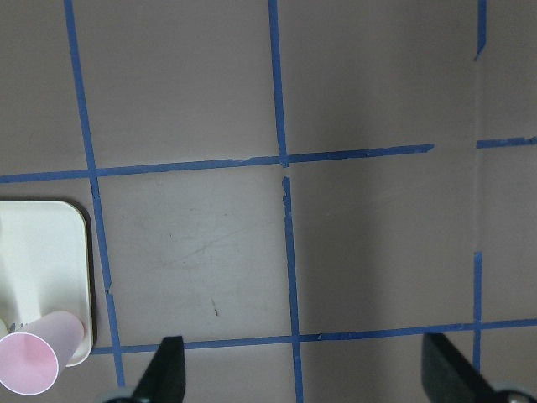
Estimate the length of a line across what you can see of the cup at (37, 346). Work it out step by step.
Real size ≈ 7.2 cm
Edges: (27, 325), (55, 380)
Apparent size = √((55 − 27)² + (380 − 325)²) = 62 px
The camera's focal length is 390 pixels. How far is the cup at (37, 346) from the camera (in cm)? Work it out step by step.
Depth = focal length × real size / apparent size = 390 × 7.2 / 62 = 45.3 cm
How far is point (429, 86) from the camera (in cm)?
47.0
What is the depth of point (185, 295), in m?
0.512
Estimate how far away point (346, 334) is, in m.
0.519
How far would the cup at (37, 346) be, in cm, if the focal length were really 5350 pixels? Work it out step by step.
Depth = focal length × real size / apparent size = 5350 × 7.2 / 62 = 621.3 cm
